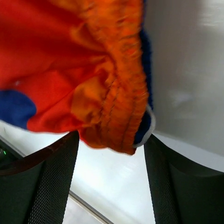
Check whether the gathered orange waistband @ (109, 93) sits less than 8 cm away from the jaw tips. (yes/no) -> Yes
